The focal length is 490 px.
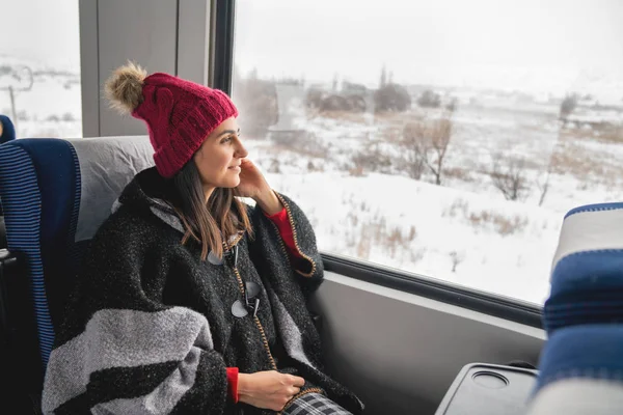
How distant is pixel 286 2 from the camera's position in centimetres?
182

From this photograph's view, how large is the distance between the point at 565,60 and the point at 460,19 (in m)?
0.32

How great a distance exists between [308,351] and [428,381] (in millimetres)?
380

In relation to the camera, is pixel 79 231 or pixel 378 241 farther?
pixel 378 241

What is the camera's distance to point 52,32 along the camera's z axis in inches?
91.1

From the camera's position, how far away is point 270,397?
125 cm

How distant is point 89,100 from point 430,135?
4.89 feet

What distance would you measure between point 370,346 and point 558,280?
4.31 feet

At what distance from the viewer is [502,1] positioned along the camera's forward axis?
4.53 feet

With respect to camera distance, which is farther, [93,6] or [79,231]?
[93,6]

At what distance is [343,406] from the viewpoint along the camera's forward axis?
4.78 ft

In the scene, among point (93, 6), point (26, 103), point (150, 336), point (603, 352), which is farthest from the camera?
point (26, 103)

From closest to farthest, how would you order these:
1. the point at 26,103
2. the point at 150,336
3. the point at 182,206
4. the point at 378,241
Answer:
the point at 150,336, the point at 182,206, the point at 378,241, the point at 26,103

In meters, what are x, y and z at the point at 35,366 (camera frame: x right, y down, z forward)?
(-0.75, 0.43, 1.32)

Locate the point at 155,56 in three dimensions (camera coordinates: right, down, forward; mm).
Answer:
(-633, -612, 1966)

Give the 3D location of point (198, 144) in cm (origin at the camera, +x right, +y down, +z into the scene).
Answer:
(-29, -16, 126)

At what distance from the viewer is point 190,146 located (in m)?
1.25

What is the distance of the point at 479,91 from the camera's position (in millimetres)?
1432

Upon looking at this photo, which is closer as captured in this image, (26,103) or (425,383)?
(425,383)

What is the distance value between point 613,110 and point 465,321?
2.27 ft

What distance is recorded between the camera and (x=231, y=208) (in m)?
1.53

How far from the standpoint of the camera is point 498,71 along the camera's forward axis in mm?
1400

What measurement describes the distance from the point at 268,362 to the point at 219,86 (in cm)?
115
